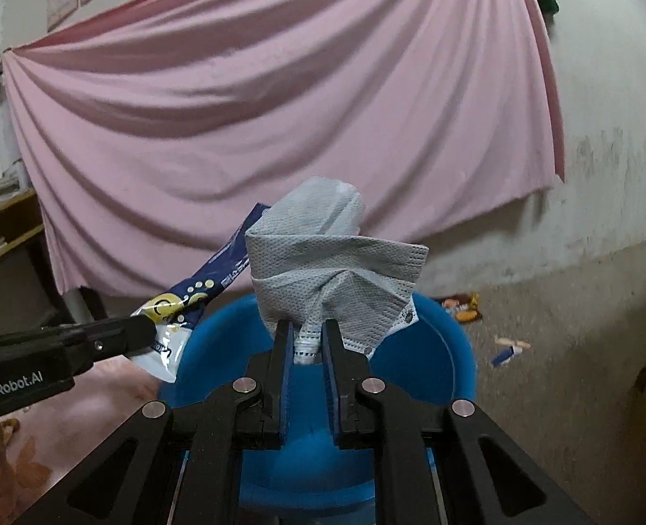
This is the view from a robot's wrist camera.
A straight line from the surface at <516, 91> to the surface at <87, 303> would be 172 centimeters long.
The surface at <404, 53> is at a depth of 61 centimeters.
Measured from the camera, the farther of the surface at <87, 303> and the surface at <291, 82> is the surface at <87, 303>.
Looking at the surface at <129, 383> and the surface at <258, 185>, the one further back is the surface at <258, 185>.
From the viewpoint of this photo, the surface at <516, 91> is 60 centimeters away.
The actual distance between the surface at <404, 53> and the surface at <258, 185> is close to 54 centimeters.
